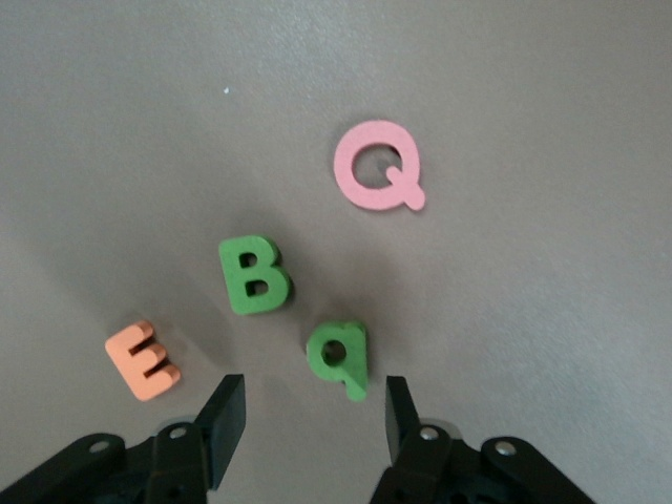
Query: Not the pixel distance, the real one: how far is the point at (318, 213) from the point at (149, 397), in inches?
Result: 4.3 inches
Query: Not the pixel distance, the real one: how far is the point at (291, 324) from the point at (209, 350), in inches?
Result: 1.6 inches
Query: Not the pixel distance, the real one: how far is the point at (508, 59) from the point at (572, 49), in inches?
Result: 0.9 inches
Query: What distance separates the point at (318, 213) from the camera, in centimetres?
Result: 16.6 centimetres
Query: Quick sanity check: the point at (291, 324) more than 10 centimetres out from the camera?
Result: Yes
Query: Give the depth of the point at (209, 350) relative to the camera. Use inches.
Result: 7.2 inches
